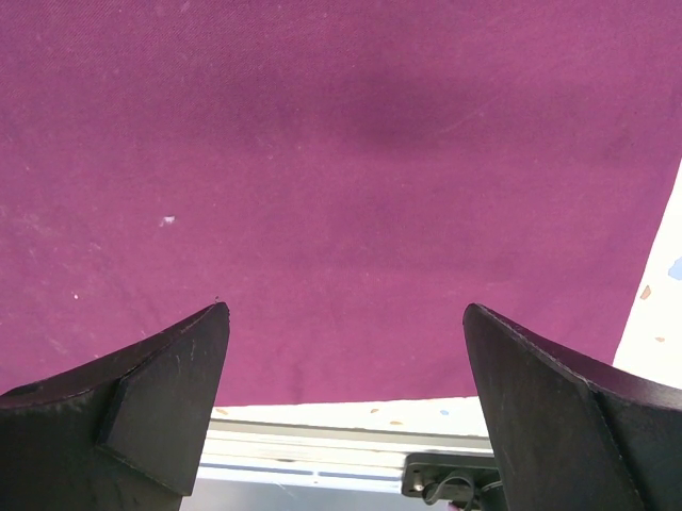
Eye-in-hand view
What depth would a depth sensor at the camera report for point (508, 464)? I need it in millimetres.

108

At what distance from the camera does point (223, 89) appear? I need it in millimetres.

185

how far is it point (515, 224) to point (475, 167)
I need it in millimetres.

41

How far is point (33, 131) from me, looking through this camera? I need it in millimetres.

202

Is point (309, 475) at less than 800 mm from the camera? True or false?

True.

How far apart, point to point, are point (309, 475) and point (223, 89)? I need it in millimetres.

368

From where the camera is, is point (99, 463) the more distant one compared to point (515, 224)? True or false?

False.

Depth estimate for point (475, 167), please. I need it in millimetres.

201

